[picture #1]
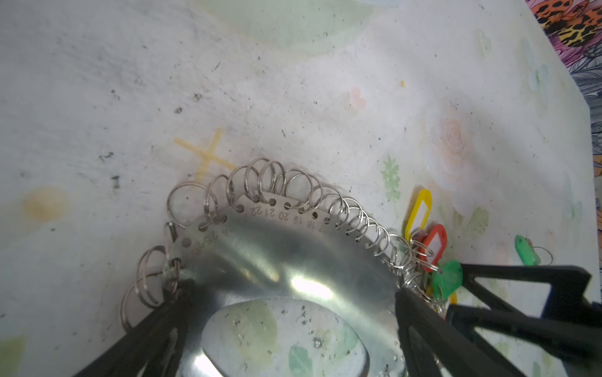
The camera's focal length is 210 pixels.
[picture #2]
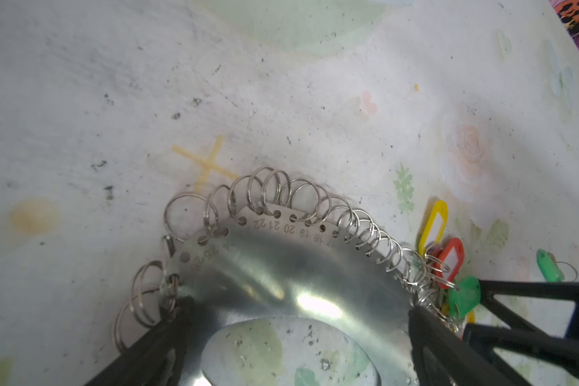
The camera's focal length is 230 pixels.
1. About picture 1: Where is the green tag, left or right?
right
